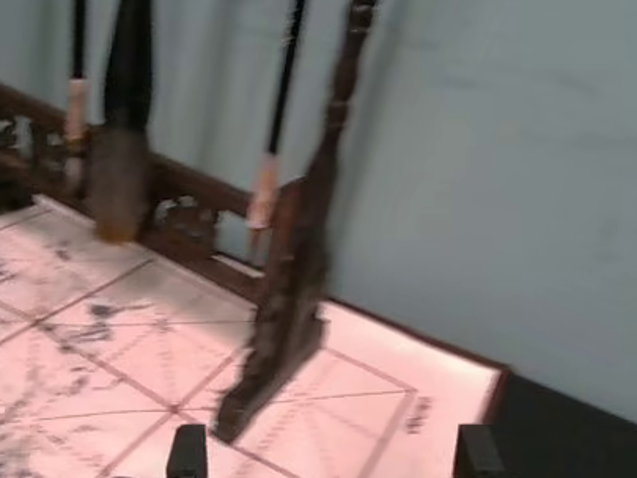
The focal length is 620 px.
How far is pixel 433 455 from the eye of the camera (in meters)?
0.33

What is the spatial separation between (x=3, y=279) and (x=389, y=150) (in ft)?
0.84

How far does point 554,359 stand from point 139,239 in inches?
10.89

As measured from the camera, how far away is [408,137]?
39.6 centimetres

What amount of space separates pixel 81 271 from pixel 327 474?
0.699ft

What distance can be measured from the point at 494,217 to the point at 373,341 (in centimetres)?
11.1

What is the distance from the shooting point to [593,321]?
393mm

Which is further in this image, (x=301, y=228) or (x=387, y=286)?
(x=387, y=286)

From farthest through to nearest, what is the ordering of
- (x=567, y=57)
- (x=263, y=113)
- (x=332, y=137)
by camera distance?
(x=263, y=113)
(x=567, y=57)
(x=332, y=137)

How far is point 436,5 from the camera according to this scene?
362 mm

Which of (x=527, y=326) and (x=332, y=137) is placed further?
(x=527, y=326)

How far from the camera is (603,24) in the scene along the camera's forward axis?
33.4 cm

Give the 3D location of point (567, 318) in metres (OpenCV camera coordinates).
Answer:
(0.159, 0.051, 0.399)

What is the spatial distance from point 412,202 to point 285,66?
0.17 metres

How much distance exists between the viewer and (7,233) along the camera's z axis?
42.5 centimetres

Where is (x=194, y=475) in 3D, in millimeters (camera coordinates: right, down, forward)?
(-29, 55, 143)

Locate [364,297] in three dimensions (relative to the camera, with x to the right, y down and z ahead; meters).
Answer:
(0.033, 0.043, 0.447)

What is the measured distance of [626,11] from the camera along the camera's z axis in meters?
0.33

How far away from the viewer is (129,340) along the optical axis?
35.8 cm

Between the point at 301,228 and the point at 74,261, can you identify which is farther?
the point at 74,261

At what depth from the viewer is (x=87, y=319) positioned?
0.36 meters

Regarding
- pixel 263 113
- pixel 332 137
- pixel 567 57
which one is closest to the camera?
pixel 332 137

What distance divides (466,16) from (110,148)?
0.21m
